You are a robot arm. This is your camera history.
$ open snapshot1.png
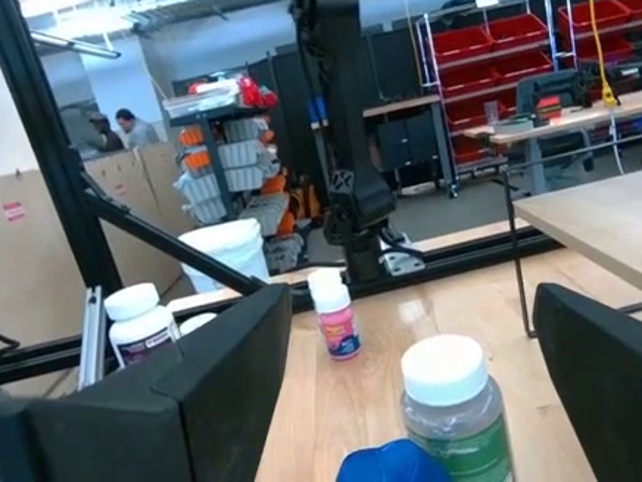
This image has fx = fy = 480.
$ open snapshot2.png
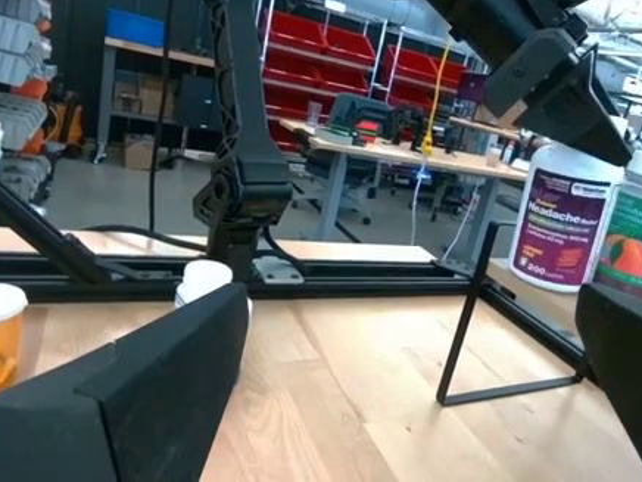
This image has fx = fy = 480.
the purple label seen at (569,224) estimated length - 79 mm
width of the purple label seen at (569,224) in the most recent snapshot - 51 mm
